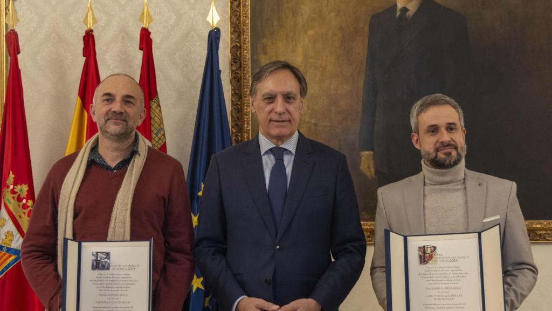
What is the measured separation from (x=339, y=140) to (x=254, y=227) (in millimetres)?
1588

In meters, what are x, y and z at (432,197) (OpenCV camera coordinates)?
(0.77, 0.21, 2.74)

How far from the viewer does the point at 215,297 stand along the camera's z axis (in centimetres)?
264

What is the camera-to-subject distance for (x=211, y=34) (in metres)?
3.94

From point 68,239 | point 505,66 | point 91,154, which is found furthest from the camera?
point 505,66

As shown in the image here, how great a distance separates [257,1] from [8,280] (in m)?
2.61

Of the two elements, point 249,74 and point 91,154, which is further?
point 249,74

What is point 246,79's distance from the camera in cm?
420

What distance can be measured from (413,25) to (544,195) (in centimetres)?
147

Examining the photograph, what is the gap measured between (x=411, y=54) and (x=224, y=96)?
1.39 metres

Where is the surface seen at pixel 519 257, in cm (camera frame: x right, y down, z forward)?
(112, 47, 256)

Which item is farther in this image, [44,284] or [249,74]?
[249,74]

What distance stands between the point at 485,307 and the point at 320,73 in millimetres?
2260

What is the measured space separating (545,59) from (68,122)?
3.49 meters

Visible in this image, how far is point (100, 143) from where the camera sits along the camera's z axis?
119 inches

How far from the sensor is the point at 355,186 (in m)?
4.02

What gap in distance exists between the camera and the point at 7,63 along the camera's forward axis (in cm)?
426

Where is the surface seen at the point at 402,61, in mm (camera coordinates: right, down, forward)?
(904, -666, 3986)

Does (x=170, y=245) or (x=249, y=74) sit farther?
(x=249, y=74)

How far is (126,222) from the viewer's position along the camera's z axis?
278cm

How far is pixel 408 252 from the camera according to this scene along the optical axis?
7.88ft

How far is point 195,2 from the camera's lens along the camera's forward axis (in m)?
4.34

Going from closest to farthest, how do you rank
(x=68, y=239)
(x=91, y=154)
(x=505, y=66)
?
(x=68, y=239) → (x=91, y=154) → (x=505, y=66)
